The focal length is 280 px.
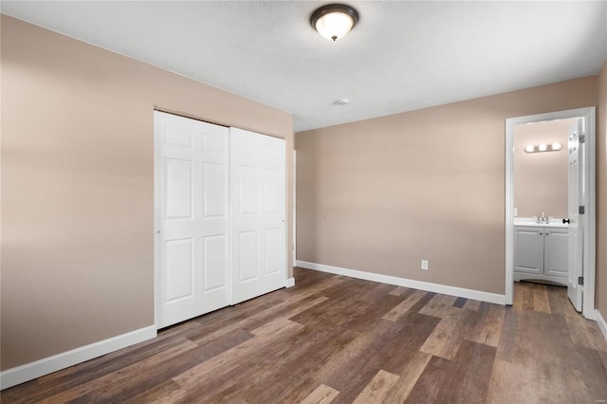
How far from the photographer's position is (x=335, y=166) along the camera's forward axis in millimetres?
4934

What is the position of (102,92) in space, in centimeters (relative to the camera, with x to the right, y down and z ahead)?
(-170, -93, 241)

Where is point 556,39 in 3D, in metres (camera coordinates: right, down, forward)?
(2.00, -1.29, 2.25)

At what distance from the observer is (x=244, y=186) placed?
11.8 feet

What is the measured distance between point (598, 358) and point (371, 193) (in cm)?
294

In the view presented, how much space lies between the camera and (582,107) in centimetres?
299

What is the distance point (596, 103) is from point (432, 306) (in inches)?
108

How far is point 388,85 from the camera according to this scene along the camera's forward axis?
10.5 ft

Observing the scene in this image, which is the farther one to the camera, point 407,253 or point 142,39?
point 407,253

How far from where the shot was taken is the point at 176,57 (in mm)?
2570

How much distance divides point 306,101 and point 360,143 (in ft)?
4.31

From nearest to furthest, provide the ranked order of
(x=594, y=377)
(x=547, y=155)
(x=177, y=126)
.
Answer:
(x=594, y=377) < (x=177, y=126) < (x=547, y=155)

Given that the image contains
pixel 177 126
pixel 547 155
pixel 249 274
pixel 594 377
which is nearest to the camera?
pixel 594 377

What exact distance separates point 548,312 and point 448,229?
1.35 metres

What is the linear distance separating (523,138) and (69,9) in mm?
6007

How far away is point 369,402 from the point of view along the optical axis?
1791mm

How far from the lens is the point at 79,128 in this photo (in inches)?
89.9

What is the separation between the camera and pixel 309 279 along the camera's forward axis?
4566 millimetres

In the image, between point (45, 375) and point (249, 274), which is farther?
point (249, 274)

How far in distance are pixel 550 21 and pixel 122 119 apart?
3443mm

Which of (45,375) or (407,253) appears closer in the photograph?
(45,375)

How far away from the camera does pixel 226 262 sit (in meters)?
3.41

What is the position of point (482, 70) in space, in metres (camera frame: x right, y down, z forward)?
(1.77, -1.30, 2.82)
